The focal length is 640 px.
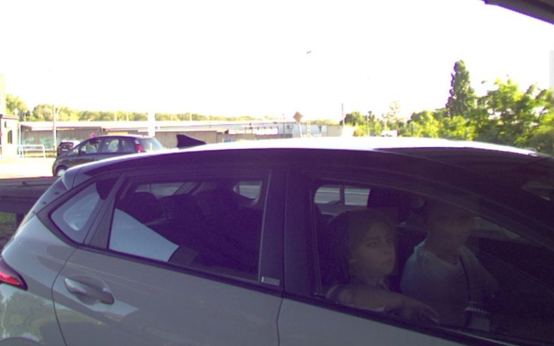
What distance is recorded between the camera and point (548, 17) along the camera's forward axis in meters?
21.1

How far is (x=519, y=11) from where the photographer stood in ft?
65.5

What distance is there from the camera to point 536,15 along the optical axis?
20704 mm

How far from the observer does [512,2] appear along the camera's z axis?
18.7 meters

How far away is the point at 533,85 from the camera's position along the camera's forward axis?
53.1m

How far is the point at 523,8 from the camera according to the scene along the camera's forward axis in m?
19.7

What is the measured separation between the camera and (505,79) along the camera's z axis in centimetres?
5416
